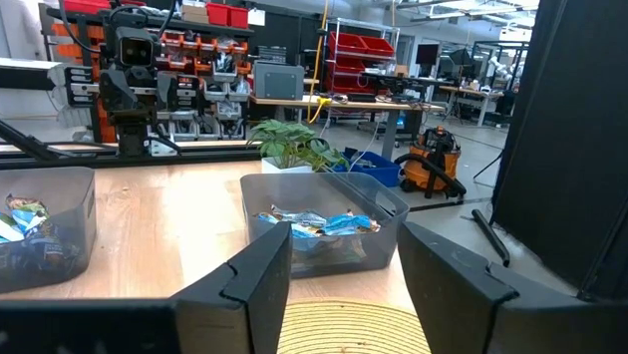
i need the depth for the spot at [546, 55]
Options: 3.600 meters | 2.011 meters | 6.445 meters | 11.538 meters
2.011 meters
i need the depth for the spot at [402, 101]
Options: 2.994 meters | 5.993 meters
2.994 meters
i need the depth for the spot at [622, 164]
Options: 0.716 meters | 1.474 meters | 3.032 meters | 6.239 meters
1.474 meters
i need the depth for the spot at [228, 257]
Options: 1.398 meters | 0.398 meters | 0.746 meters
0.398 meters
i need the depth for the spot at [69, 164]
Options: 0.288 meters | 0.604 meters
0.604 meters
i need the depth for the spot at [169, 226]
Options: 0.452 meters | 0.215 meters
0.452 meters
